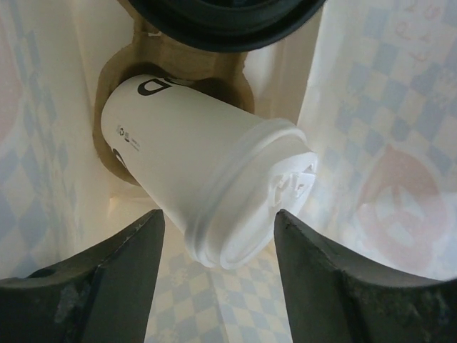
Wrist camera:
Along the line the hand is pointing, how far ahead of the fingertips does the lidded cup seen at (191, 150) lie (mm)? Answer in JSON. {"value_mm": 34}
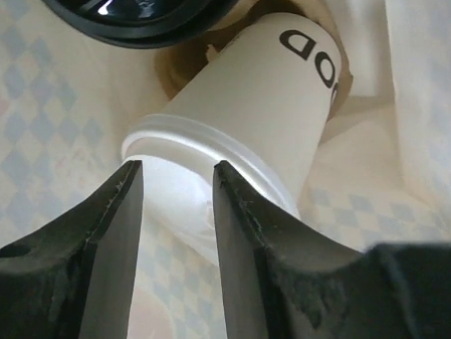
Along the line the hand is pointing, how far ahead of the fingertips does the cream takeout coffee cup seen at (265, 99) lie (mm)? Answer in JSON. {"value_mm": 50}
